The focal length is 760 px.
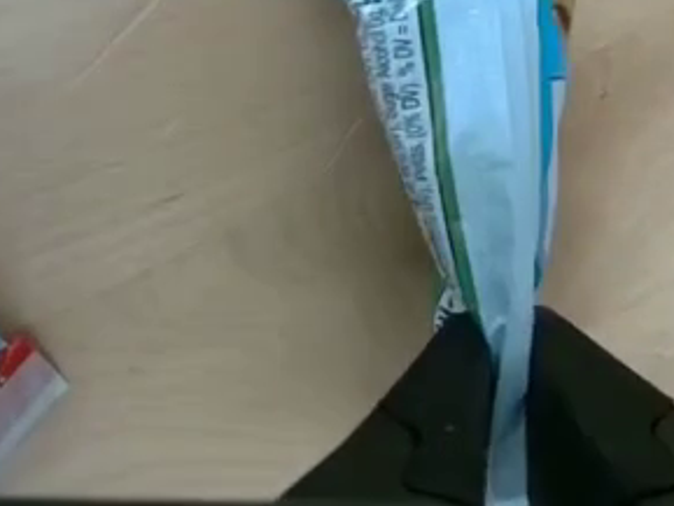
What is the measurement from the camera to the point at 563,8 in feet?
0.32

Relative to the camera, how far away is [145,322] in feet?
0.40

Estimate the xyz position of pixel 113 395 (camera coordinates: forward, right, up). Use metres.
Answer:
(0.124, -0.035, -0.022)

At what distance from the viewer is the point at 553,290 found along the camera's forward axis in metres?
0.14

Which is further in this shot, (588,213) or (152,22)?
(588,213)

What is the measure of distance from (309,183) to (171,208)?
2.1cm

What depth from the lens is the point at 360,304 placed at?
128 mm

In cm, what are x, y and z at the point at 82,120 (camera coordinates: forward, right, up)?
(11.1, -3.6, 1.9)

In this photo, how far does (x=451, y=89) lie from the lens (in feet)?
0.30

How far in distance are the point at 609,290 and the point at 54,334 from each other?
9.6cm

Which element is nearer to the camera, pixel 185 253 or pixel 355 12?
pixel 355 12

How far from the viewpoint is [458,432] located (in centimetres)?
6.9

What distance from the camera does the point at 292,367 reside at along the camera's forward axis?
0.13 metres

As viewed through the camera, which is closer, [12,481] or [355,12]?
[355,12]

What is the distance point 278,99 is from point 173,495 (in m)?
0.07

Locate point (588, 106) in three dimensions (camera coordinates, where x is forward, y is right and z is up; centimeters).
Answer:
(12.6, 4.4, 2.5)

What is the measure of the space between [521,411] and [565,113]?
0.07 meters

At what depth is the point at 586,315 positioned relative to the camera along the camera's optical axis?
138 mm

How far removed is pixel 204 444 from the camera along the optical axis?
13.0 cm
